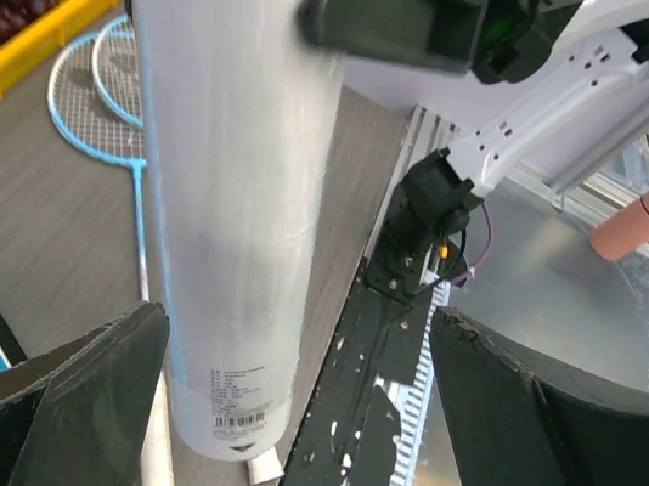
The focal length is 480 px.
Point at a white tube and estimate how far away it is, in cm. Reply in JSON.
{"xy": [242, 100], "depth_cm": 13.0}
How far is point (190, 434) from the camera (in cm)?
23.1
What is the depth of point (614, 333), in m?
0.714
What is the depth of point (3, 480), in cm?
6.8
